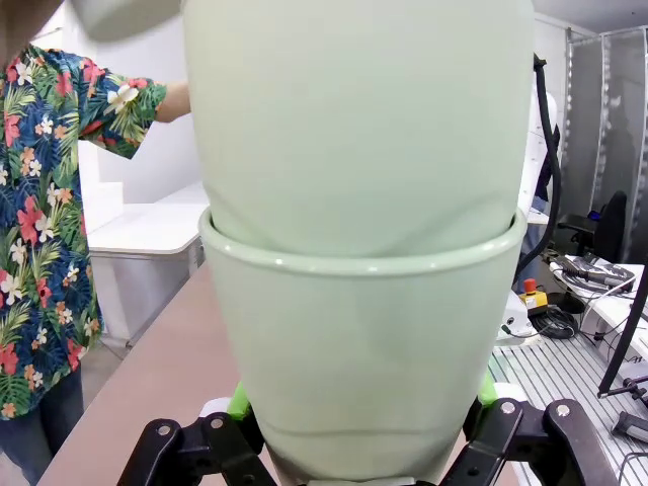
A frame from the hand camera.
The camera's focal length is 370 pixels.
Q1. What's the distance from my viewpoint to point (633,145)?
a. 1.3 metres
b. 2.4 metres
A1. b.

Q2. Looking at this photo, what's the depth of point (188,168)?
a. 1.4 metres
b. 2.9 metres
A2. b.

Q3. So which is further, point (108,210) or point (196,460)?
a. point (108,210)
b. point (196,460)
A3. a.

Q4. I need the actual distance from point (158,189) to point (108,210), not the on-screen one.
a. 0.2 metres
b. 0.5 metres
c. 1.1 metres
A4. c.

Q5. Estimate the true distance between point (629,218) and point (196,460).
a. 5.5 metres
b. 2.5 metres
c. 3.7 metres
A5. c.

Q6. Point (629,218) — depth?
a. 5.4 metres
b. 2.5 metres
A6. b.

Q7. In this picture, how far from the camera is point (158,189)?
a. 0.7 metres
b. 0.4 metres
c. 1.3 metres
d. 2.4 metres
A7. d.

